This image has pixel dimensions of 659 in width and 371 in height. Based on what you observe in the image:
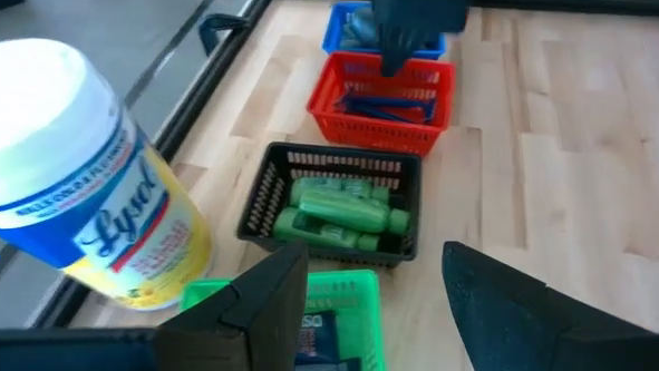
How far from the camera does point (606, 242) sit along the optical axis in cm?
33.0

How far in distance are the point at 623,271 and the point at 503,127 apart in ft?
0.63

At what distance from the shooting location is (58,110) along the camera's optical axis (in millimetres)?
192

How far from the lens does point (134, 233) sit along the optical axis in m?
0.26

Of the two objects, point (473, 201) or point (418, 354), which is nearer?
point (418, 354)

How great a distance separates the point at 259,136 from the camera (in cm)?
46.0

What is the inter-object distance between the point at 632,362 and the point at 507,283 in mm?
31

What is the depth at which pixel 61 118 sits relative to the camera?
19.3cm

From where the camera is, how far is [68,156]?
200mm

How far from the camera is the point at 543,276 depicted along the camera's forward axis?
12.52 inches

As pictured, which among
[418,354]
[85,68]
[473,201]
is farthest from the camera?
[473,201]

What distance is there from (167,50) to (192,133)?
85.48 inches

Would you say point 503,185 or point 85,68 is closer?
point 85,68

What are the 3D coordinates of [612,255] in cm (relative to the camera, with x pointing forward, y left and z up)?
(32.2, -26.4, -6.5)

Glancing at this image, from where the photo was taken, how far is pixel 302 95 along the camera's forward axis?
1.631ft

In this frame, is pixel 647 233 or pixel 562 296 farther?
pixel 647 233

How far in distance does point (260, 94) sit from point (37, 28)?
3.00 metres

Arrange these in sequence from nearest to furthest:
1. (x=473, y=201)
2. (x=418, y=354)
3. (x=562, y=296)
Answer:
1. (x=562, y=296)
2. (x=418, y=354)
3. (x=473, y=201)

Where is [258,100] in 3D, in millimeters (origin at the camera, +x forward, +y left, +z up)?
(500, 97, 116)

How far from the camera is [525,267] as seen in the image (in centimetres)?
32.4

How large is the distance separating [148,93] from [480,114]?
208.0 centimetres

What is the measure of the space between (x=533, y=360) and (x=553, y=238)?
0.33 metres

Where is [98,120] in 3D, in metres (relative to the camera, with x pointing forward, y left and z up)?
(0.211, 0.132, 0.037)
